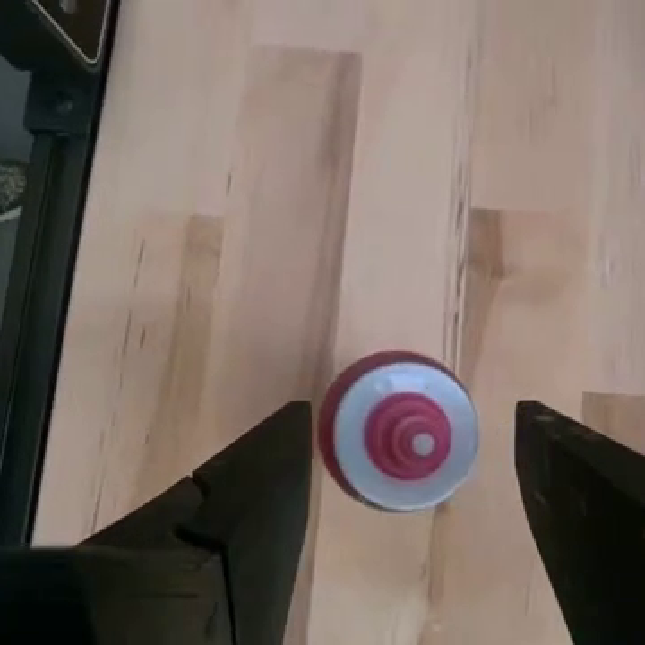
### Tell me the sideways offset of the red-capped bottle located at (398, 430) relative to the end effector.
0.004 m left

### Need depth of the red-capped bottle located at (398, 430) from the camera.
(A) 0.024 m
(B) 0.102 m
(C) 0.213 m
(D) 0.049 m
B

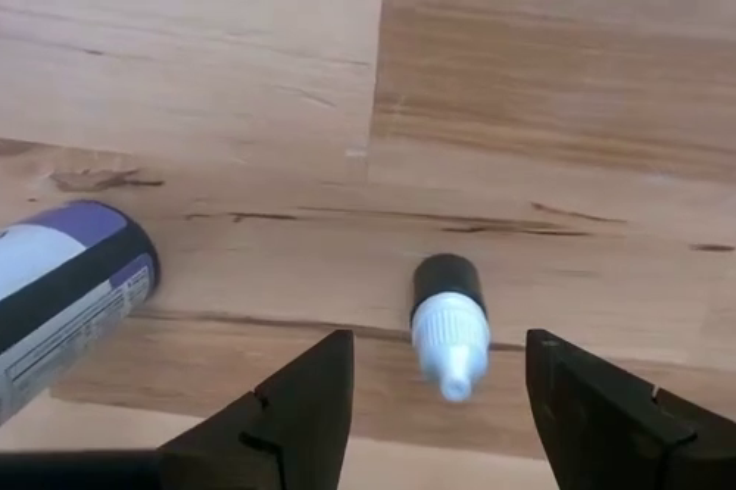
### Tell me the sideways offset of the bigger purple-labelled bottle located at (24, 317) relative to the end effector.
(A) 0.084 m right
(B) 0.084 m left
B

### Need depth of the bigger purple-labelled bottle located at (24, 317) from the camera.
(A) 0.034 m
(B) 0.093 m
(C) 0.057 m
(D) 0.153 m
B

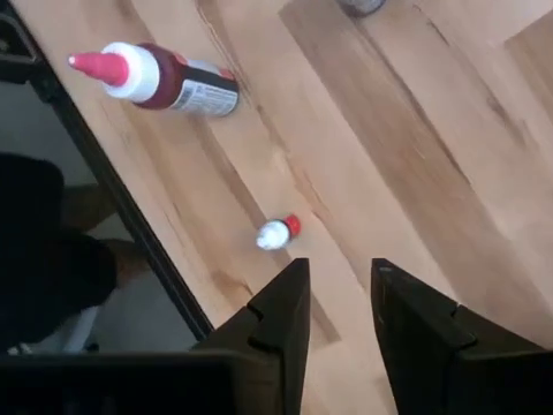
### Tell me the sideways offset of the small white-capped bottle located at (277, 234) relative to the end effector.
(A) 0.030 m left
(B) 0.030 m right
A

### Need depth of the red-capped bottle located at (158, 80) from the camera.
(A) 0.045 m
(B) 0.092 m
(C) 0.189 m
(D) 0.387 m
C

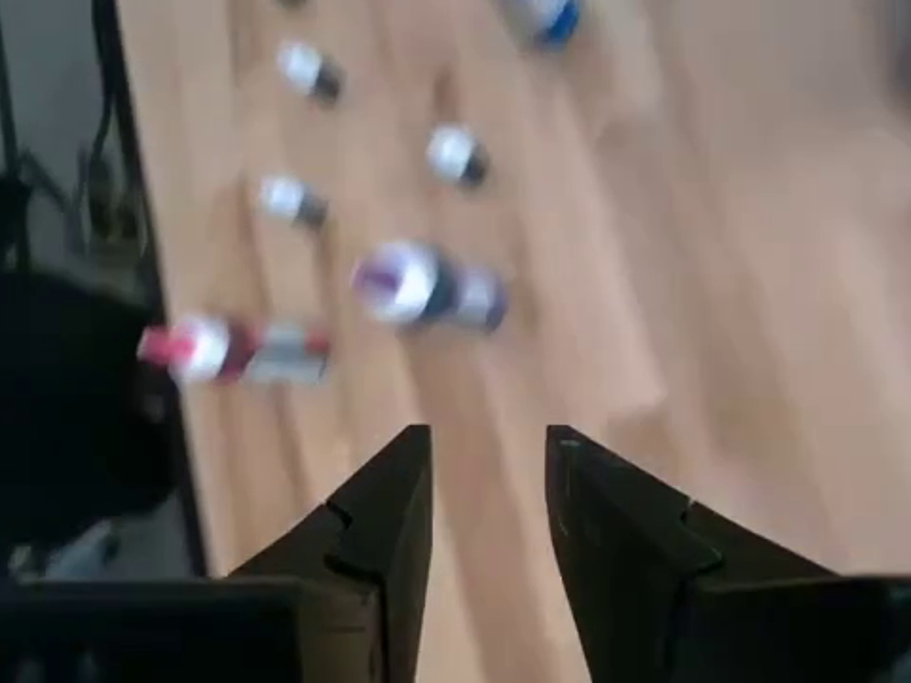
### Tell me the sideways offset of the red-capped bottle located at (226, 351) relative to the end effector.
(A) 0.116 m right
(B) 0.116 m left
B

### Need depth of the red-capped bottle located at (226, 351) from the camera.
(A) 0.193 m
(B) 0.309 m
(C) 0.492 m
B

